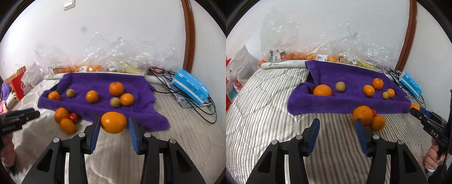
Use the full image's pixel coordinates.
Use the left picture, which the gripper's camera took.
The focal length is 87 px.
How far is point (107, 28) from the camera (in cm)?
38.2
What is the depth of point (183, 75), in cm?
23.4
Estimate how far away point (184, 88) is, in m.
0.244
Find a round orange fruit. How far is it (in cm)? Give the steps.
Pixel: (113, 122)
Edges: (113, 111), (113, 134)
Apparent size = 134 - 111 = 23 px
True size: about 3.0 cm
Distance from the camera = focal length * true size / apparent size = 87 * 3.0 / 23 = 11.3 cm
